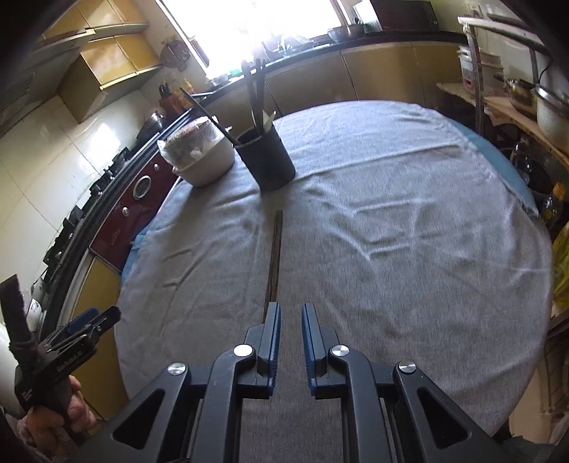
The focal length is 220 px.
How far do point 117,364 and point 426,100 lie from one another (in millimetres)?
1700

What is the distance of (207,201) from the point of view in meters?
0.467

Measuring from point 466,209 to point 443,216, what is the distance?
3.7 cm

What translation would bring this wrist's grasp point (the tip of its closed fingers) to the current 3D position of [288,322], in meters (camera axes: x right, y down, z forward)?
(-0.001, 0.040, 0.097)

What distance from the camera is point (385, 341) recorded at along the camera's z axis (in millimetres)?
174

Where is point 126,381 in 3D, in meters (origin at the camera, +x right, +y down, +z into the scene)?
(-0.298, 0.239, 0.263)

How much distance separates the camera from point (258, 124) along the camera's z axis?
0.312 metres

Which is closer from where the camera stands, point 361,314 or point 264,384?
point 264,384

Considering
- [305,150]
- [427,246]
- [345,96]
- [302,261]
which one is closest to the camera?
[427,246]

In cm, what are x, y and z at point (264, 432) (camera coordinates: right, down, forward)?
(-2.4, 18.1, 16.1)

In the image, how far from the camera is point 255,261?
29.6 centimetres

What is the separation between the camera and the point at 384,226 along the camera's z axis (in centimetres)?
24.4

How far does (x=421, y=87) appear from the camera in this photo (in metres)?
0.794

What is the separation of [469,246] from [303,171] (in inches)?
11.72

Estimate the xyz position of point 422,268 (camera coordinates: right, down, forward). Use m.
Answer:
(0.139, 0.018, 0.196)

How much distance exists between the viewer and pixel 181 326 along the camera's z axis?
0.284 metres

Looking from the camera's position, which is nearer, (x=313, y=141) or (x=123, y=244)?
(x=313, y=141)

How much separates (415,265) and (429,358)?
0.096 meters

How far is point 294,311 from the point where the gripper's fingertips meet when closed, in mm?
105

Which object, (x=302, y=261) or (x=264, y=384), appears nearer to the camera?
(x=264, y=384)

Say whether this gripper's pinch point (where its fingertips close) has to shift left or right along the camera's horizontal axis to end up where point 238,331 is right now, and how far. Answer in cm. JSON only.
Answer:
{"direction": "left", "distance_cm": 6.1}

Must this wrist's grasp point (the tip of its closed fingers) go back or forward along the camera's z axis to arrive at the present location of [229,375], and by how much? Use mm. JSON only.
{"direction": "back", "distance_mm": 66}

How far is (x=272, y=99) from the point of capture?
0.950 m

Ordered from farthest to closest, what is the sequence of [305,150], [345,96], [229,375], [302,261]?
[345,96] > [305,150] > [302,261] > [229,375]

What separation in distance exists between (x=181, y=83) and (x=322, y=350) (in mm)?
1908

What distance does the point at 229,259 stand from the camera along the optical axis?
320mm

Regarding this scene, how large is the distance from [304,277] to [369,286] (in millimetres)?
75
